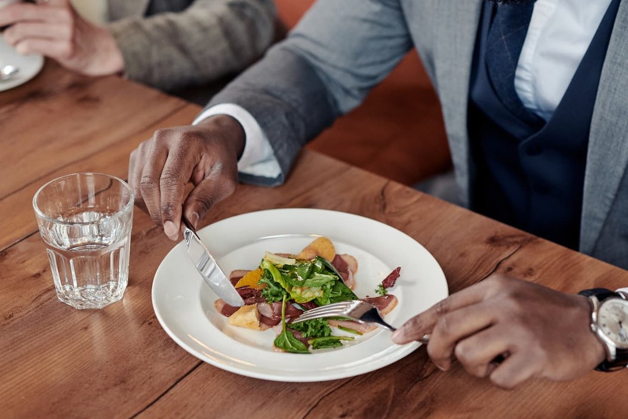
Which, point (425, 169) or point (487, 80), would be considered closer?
point (487, 80)

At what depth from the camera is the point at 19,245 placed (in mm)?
1177

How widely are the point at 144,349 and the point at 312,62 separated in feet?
2.61

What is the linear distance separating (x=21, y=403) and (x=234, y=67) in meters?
1.41

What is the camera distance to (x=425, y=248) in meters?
1.16

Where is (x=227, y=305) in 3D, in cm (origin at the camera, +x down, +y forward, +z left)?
(12, 106, 11)

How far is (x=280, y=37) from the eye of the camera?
255cm

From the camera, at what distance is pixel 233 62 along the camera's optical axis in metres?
2.17

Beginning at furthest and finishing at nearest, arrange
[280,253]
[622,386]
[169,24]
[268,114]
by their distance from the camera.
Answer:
[169,24] → [268,114] → [280,253] → [622,386]

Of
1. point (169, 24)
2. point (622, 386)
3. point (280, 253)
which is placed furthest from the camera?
point (169, 24)

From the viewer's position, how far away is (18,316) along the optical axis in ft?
3.42

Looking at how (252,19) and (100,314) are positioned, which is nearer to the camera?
(100,314)

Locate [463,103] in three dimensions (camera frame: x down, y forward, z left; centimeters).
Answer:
(-20, 157, -28)

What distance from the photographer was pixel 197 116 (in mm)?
1468

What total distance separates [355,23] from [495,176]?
1.38ft

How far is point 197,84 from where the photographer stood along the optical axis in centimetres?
218

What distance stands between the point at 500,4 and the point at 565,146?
28 cm

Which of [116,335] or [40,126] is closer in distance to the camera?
[116,335]

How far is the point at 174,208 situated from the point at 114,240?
0.11m

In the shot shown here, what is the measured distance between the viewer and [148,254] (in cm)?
117

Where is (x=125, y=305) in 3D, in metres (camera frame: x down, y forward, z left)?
(0.12, 1.06, 0.24)

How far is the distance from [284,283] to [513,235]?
1.19 ft

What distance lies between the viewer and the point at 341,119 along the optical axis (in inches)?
92.3
